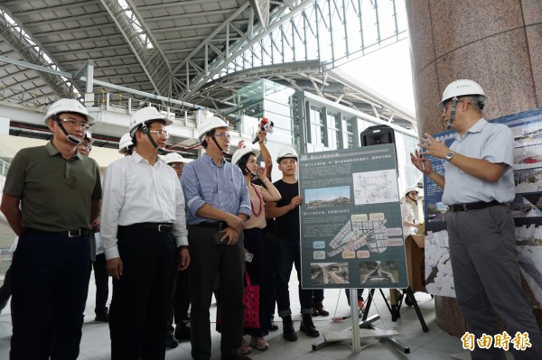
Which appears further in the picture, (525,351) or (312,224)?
(312,224)

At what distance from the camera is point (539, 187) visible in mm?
2406

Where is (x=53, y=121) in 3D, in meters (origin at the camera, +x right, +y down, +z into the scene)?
(-1.39, -0.38, 2.18)

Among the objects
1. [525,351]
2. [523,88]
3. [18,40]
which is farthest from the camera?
[18,40]

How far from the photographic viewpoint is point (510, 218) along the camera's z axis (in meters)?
2.05

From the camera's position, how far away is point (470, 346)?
7.22 feet

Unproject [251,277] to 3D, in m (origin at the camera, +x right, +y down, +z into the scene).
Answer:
(-0.18, 0.89, 3.10)

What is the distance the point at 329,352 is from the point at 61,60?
75.2ft

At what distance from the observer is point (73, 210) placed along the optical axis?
209 cm

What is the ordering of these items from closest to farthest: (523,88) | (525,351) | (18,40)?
(525,351) → (523,88) → (18,40)

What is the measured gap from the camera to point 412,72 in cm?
371

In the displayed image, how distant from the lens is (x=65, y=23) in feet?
55.9

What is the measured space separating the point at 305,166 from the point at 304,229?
1.93ft

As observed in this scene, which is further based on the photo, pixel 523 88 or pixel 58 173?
pixel 523 88

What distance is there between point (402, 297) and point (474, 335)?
1791 millimetres

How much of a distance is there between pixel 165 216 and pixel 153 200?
0.46 feet

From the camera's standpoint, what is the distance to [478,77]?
2945 millimetres

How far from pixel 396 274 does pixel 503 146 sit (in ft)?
4.17

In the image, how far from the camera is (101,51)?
760 inches

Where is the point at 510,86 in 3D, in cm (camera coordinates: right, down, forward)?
(197, -77, 279)

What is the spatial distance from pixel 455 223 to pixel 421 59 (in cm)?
200

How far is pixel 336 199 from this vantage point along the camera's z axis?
3016 millimetres
